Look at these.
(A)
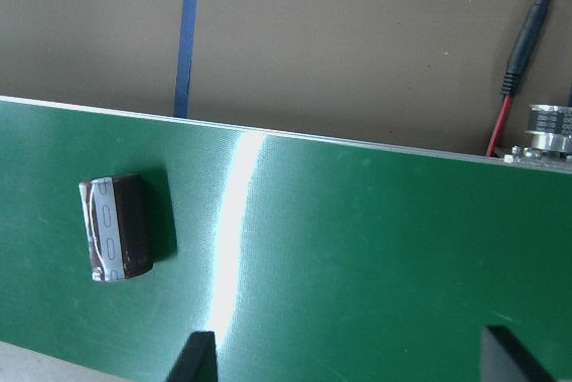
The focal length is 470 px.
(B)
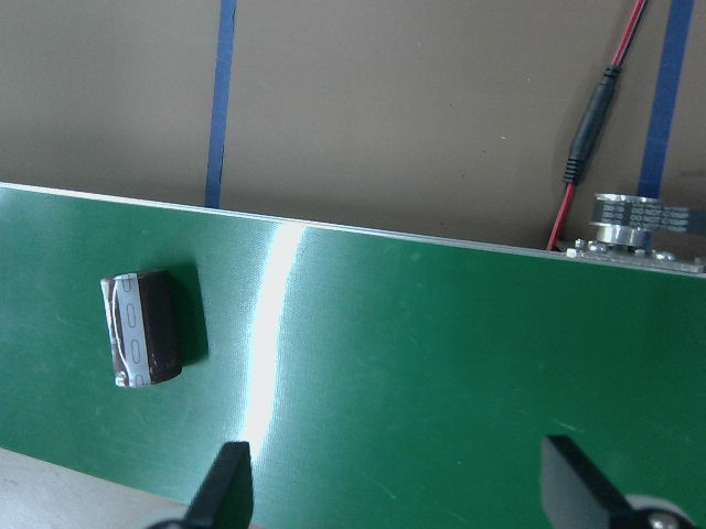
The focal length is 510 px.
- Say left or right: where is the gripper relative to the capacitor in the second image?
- Right.
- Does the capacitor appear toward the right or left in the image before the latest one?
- Left.
